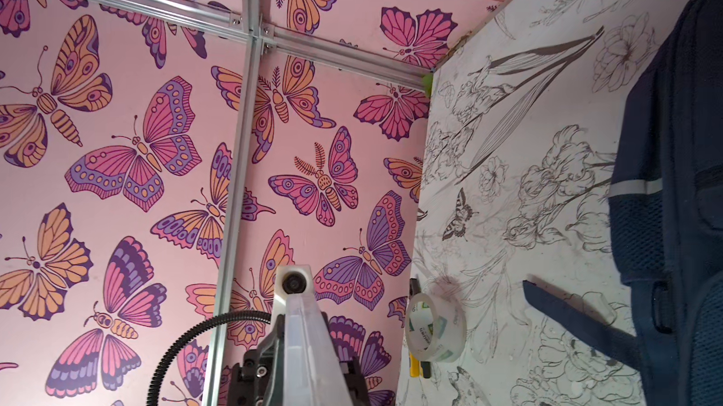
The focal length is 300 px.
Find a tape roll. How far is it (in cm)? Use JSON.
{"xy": [436, 318], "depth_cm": 46.7}
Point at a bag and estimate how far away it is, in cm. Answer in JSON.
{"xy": [667, 189], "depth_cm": 21.3}
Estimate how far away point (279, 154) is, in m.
0.659
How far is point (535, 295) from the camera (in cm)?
35.1
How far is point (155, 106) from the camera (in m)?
0.613
